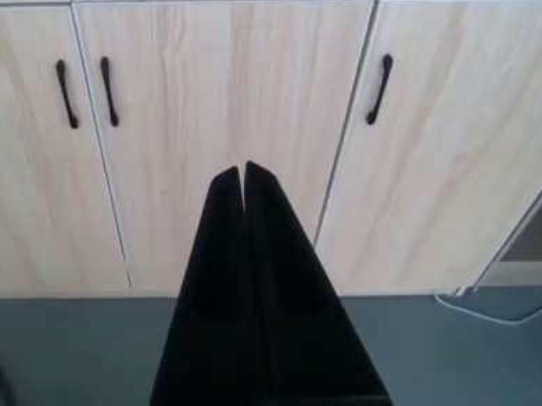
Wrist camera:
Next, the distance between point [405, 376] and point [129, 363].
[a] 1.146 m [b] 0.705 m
b
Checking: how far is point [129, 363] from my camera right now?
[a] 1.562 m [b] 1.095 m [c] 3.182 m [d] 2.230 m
b
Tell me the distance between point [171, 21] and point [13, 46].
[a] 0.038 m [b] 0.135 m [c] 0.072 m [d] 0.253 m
d
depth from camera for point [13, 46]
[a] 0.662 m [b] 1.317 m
a
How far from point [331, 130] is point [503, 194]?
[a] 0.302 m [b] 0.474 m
b
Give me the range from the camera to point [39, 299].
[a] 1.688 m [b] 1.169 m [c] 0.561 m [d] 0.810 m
b
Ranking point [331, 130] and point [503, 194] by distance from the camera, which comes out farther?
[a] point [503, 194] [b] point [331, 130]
a
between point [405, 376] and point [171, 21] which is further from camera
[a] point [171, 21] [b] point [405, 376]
b
